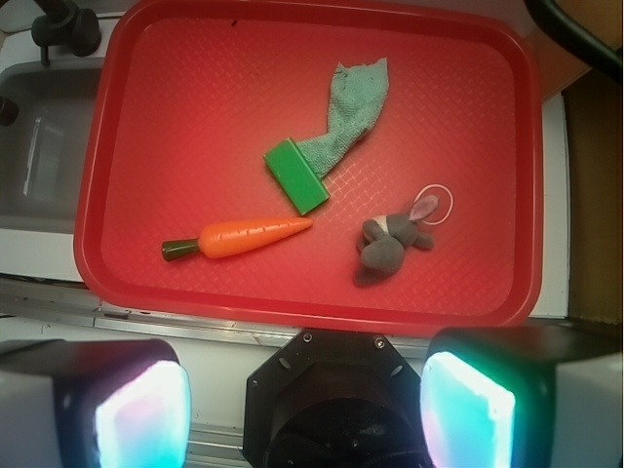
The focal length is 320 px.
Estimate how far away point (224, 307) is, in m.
0.27
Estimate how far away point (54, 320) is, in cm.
28.6
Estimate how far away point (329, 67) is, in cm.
29.7
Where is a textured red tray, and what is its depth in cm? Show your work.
Position in the image: (467, 107)
Opposite edges: (90, 142), (541, 181)
Size in pixels = sqrt((541 - 90)**2 + (181 - 142)**2) = 453 px
Real size ~ 41.1 cm
Distance from the camera = focal length * real size / size in pixels = 320 * 41.1 / 453 = 29.0 cm
